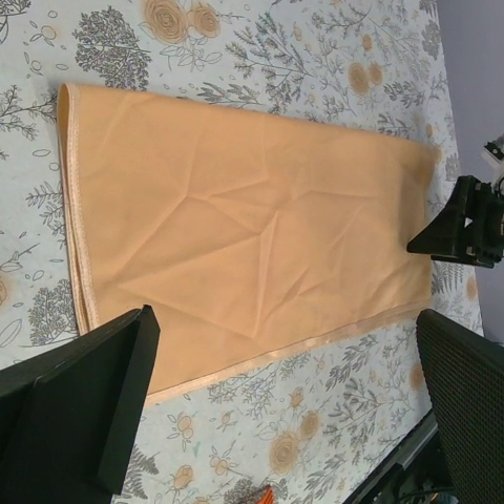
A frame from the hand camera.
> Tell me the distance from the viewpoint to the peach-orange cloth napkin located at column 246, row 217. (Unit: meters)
0.421 meters
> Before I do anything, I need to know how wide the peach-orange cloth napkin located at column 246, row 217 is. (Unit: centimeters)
24.5 centimeters
